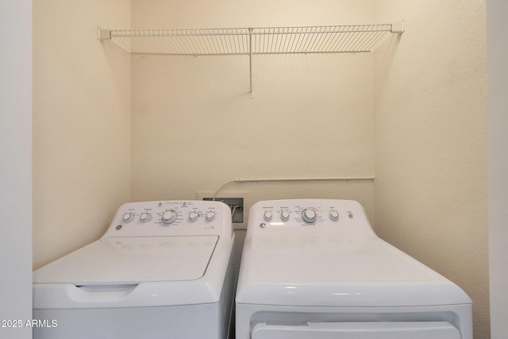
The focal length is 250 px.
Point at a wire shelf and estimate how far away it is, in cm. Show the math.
Pixel: (252, 40)
Opposite edges: (101, 40), (402, 31)
Apparent span = √((402 - 101)² + (40 - 31)²) = 301 px
True span ≈ 148.0 cm
Depth = focal length · true span / apparent span = 250 · 148.0 / 301 = 122.9 cm
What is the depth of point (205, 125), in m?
1.272
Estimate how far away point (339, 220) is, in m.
1.021
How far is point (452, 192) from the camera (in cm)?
79.4
